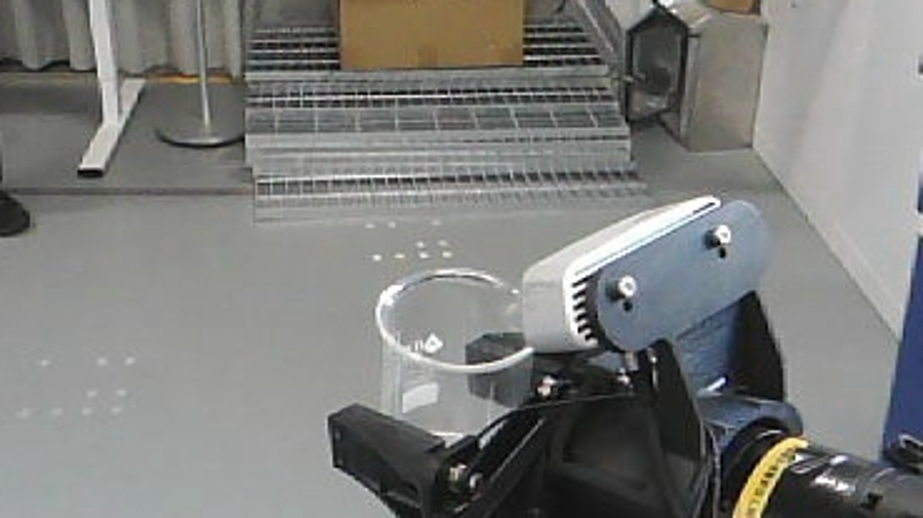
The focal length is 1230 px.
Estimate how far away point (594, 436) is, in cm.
36.3
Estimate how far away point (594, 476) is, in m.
0.36
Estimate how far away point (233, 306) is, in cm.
252.3
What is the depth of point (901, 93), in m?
2.39
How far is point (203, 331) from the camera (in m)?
2.54
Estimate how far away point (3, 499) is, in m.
2.03
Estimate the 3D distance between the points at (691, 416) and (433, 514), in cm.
8.4
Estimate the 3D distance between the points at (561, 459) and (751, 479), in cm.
5.6
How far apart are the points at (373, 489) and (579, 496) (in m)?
0.08
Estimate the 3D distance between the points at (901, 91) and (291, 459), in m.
1.37
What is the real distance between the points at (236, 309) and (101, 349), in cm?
27.8
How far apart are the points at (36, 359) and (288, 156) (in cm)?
94.0
